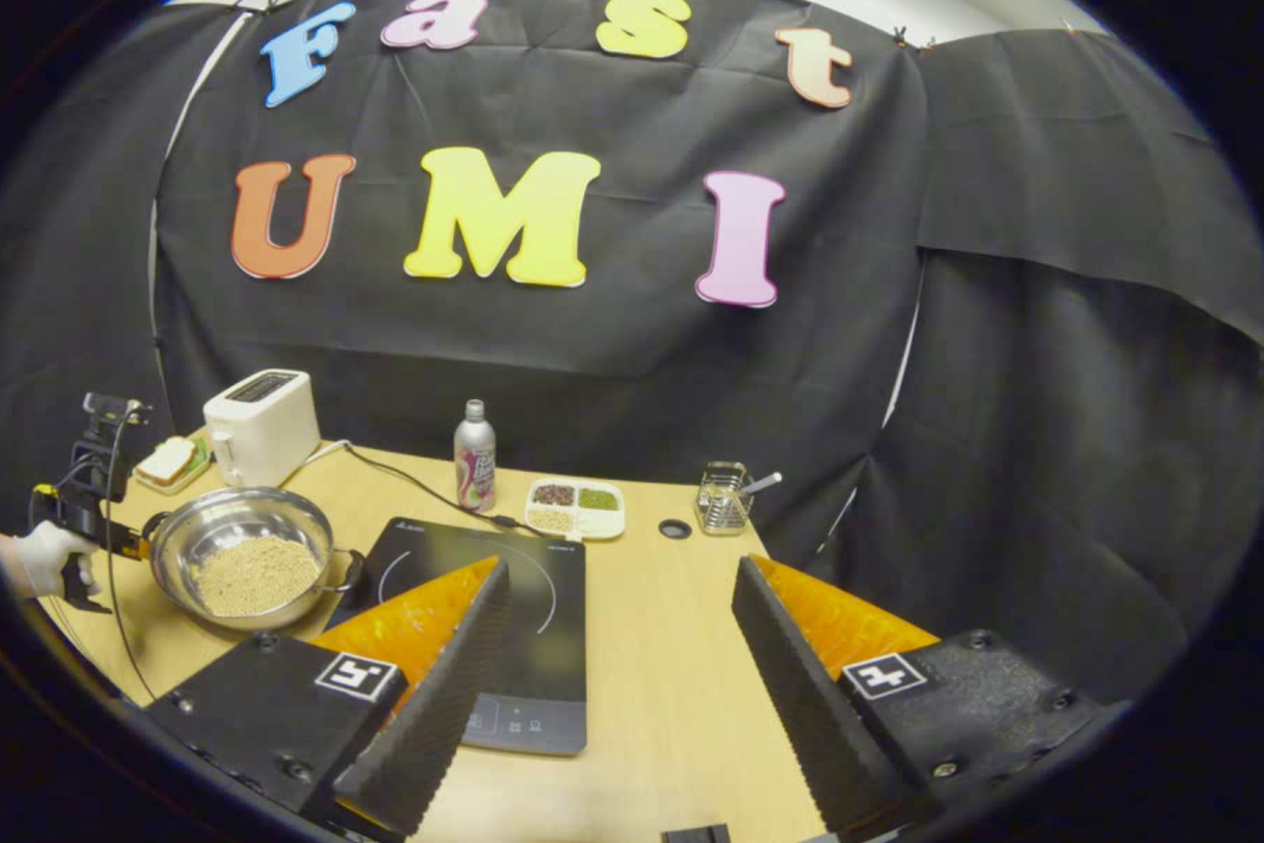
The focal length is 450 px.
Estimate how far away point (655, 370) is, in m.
0.875
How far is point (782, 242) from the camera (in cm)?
79.6
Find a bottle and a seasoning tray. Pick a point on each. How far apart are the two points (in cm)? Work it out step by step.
Bottle: pixel (473, 455), depth ≈ 63.6 cm
Seasoning tray: pixel (574, 508), depth ≈ 70.1 cm
Offset in the image plane ≈ 17.9 cm
Depth offset = 70.1 − 63.6 = 6.5 cm
Distance = √(offset in the image plane² + depth offset²) = √(17.9² + 6.5²) = 19.0 cm
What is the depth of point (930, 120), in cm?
66.8
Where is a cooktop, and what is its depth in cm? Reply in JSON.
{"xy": [548, 566], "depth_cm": 51.2}
